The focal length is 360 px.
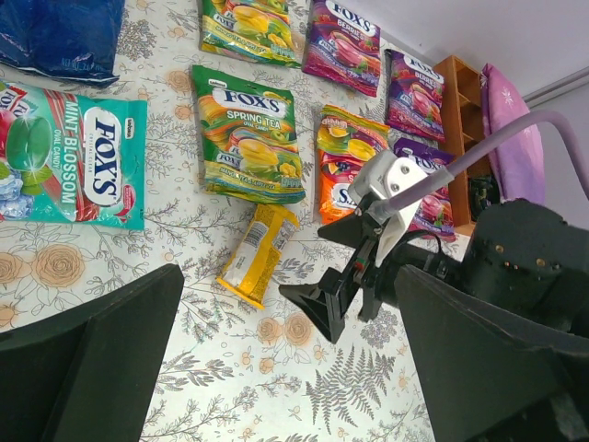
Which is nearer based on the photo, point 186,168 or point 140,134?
point 140,134

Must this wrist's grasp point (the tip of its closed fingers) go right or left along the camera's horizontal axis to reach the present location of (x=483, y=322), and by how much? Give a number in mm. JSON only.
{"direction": "right", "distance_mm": 49}

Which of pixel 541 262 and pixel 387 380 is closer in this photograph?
pixel 541 262

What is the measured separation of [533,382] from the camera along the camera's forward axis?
0.217 ft

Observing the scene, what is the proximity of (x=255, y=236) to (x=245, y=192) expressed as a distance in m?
0.051

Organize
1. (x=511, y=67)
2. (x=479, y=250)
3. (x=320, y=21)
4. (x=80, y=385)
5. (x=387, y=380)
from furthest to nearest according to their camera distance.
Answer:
(x=511, y=67)
(x=320, y=21)
(x=387, y=380)
(x=479, y=250)
(x=80, y=385)

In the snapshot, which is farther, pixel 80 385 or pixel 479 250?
pixel 479 250

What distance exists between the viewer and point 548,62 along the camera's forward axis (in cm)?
77.7

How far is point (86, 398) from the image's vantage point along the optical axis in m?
0.082

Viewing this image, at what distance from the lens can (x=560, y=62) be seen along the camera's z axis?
0.776 metres

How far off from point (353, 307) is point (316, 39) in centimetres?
39.7

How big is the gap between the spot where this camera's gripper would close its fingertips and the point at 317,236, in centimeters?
33.2

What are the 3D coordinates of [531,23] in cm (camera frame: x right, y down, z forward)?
(44.8, -38.7, 67.5)

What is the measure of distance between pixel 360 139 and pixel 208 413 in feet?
1.318

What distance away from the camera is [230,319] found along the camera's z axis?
1.286 ft

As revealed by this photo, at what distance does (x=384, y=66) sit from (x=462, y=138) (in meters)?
0.193

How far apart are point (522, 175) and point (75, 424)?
0.734 metres

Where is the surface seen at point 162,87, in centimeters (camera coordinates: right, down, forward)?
(-15.3, -15.7, 40.4)

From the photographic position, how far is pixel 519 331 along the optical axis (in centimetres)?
7.9

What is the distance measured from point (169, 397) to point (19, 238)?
197 millimetres

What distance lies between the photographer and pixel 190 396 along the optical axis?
353 mm

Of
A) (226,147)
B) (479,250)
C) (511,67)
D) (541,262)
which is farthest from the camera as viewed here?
(511,67)

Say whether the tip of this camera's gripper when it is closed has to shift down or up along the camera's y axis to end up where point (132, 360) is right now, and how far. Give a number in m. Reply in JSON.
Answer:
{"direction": "down", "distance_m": 0.021}

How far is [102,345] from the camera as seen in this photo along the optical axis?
88mm

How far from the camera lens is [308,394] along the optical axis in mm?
425

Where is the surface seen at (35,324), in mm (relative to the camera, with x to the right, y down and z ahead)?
(-62, 23, 84)

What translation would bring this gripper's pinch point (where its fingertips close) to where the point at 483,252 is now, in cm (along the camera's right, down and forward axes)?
(11.9, -0.2, 6.9)
